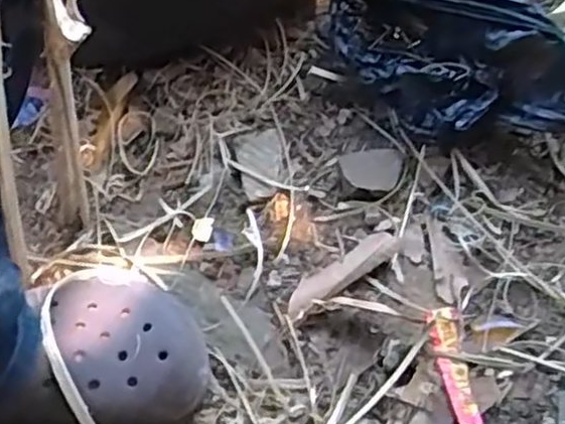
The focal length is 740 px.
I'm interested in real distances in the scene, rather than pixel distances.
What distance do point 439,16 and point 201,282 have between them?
0.315 metres

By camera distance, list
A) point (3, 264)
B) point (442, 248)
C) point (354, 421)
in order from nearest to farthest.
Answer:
point (3, 264), point (354, 421), point (442, 248)

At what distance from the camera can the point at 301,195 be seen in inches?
24.21

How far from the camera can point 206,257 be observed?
1.966 feet

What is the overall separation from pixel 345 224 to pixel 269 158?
0.301 feet

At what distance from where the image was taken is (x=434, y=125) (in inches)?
23.65

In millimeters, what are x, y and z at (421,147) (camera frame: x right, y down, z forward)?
(116, -54, 618)

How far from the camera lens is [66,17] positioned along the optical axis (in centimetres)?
42.2

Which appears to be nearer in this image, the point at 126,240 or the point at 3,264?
the point at 3,264

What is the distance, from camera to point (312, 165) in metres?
0.639

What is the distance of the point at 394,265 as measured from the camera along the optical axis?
1.901 ft

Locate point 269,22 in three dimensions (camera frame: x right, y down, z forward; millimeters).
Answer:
(-13, -186, 722)

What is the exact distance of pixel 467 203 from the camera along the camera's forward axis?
0.599 m

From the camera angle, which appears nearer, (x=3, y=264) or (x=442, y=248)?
(x=3, y=264)

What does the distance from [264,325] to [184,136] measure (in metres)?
0.197

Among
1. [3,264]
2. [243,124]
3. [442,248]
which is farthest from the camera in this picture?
[243,124]

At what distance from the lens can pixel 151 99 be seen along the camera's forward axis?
0.687 meters

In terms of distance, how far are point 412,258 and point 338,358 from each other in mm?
101

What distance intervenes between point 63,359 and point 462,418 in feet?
0.893

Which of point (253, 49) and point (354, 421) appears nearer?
point (354, 421)

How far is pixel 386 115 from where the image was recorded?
65.4cm

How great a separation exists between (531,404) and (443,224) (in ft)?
0.488

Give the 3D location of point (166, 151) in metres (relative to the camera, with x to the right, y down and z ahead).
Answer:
(-0.104, -0.054, 0.663)
